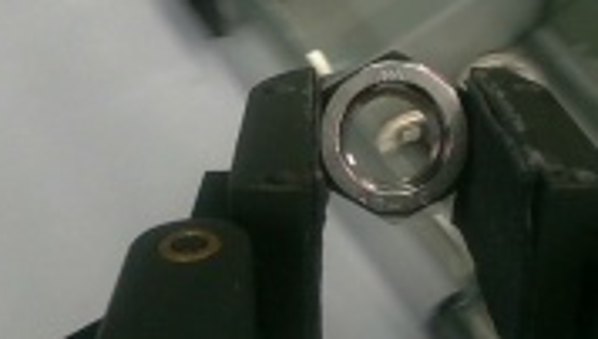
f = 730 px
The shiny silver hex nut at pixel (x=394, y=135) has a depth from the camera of 96 mm.
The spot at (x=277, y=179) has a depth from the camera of 76 mm.
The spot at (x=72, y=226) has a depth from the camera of 186 mm.
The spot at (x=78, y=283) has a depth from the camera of 180 mm.
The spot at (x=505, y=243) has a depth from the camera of 79 mm.
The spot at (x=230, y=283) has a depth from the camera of 68 mm.
